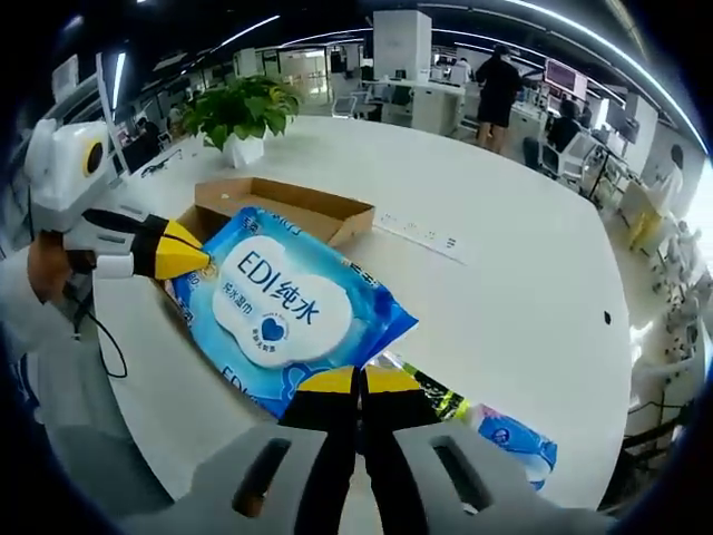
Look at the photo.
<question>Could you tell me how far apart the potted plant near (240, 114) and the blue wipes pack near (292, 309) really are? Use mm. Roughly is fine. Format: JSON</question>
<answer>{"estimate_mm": 618}</answer>
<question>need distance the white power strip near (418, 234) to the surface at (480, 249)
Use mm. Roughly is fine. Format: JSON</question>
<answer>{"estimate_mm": 116}</answer>
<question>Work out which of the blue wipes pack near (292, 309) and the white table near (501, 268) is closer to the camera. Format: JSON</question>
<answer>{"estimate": "blue wipes pack"}</answer>
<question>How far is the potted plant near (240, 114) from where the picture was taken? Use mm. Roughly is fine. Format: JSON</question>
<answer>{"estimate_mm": 481}</answer>
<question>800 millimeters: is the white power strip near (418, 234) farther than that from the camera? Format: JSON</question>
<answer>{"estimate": false}</answer>
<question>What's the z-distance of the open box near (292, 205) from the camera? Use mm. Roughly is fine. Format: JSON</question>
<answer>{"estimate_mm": 440}</answer>
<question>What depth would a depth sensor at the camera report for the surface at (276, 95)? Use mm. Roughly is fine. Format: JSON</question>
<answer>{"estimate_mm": 519}</answer>
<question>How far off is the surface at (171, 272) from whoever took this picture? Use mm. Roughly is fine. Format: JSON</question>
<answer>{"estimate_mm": 133}</answer>
